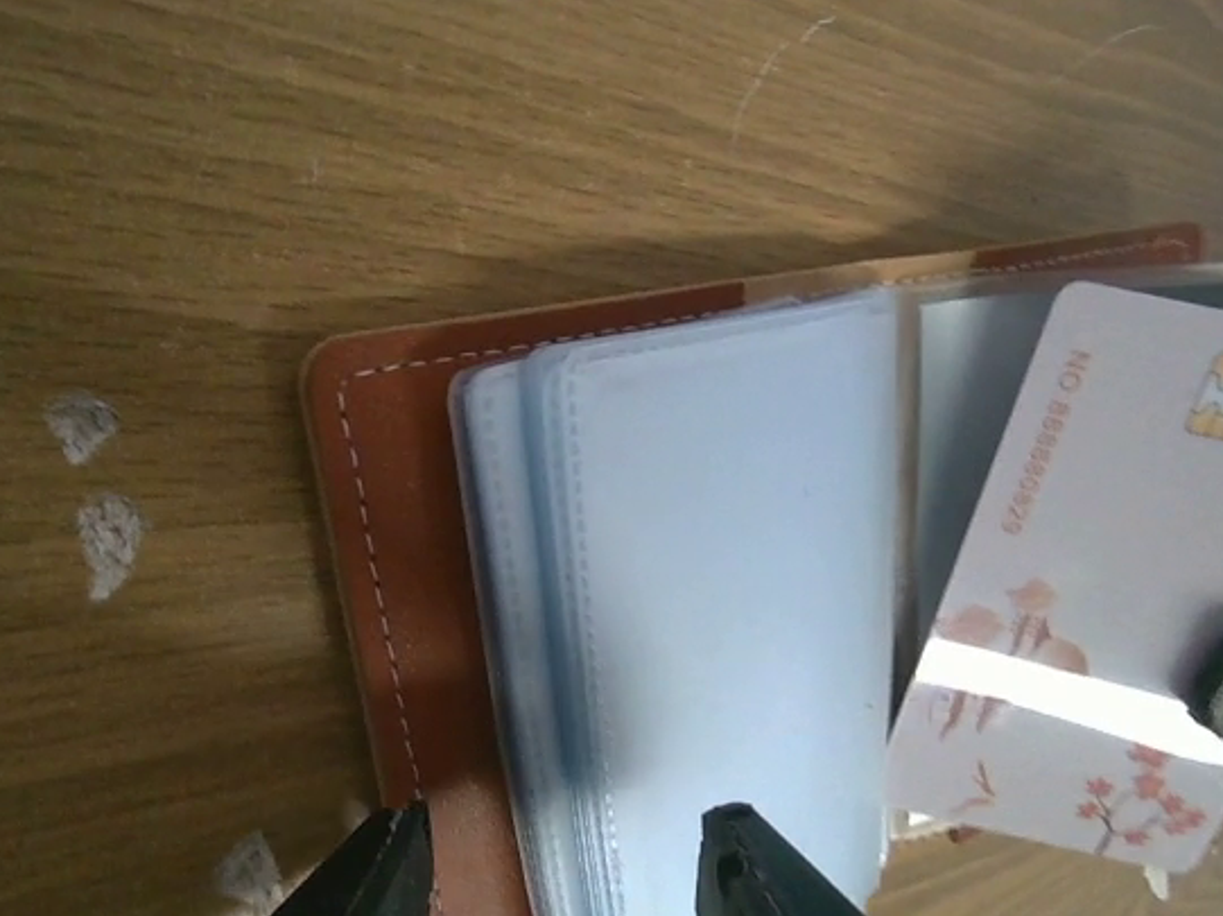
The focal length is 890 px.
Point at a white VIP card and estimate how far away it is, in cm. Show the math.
Position in the image: (1126, 534)
Edge pixels: (1052, 841), (1172, 301)
Size in the image = sqrt((1172 - 1052)^2 + (841 - 301)^2) = 553 px
Real size: about 8.5 cm
Distance = focal length * real size / size in the image = 890 * 8.5 / 553 = 13.7 cm
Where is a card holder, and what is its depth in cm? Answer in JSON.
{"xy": [679, 489], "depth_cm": 10.3}
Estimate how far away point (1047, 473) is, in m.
0.126
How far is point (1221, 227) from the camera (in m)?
0.189
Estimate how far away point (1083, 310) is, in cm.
11.8
